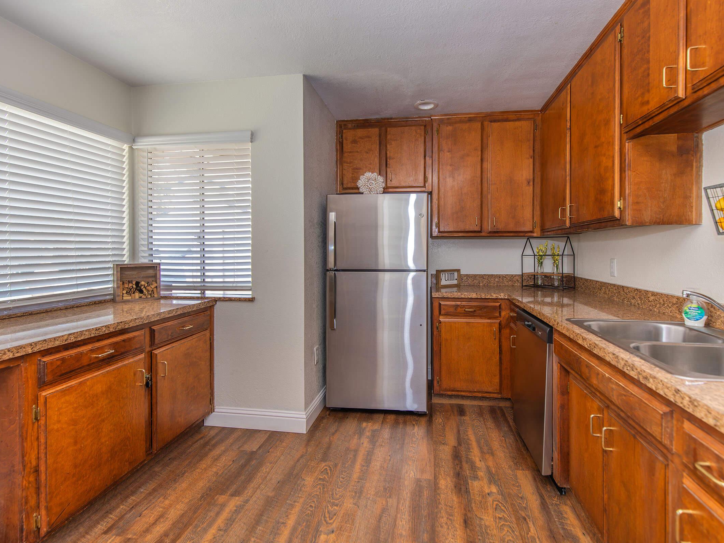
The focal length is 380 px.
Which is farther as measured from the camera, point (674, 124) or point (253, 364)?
point (253, 364)

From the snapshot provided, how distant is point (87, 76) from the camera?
2437mm

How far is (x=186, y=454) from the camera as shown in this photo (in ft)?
7.65

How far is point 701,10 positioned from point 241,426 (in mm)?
3166

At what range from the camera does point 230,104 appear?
2.68m

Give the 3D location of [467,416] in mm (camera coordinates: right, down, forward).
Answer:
(802, 1100, 2868)

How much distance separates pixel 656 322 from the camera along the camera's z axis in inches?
67.0

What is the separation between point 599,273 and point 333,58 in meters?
2.43

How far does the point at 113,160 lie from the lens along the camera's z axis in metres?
2.66

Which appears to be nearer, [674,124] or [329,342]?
[674,124]

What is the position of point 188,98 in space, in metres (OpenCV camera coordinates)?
(-1.25, -1.25, 2.74)

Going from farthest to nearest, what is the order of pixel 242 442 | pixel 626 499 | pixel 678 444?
pixel 242 442 > pixel 626 499 > pixel 678 444

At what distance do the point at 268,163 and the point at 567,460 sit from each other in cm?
249

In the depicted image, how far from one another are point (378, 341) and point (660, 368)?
1.93 meters

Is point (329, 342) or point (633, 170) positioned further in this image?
point (329, 342)

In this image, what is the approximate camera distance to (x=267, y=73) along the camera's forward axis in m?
2.57

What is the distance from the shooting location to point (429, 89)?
2.77m

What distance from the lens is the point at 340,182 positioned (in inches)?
135

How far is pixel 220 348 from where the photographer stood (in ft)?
8.97

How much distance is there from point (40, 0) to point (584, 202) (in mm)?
3007

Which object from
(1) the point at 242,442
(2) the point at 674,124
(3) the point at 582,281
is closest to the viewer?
(2) the point at 674,124

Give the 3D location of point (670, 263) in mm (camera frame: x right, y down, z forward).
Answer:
(1614, -43, 1968)

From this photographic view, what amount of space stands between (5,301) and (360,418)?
7.39ft
